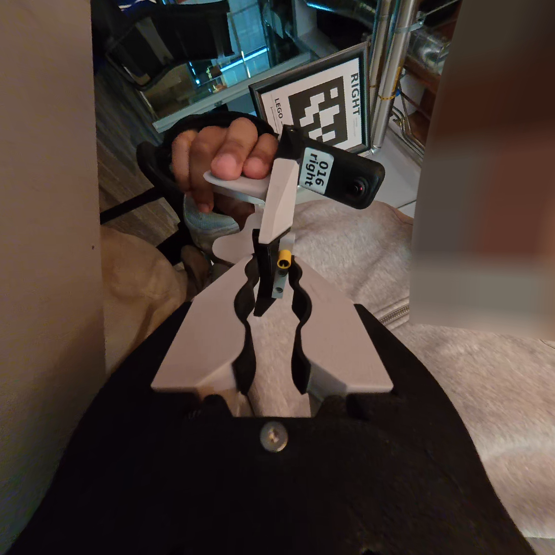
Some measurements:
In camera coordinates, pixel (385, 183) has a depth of 2806 mm.
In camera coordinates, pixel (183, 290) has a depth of 260 mm.
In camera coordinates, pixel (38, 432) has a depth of 68 mm.
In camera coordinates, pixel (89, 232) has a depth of 122 mm.
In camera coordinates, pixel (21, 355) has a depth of 72 mm.
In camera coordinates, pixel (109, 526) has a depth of 39 mm.
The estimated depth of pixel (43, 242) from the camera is 95 mm.
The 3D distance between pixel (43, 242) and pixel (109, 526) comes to 104 mm.
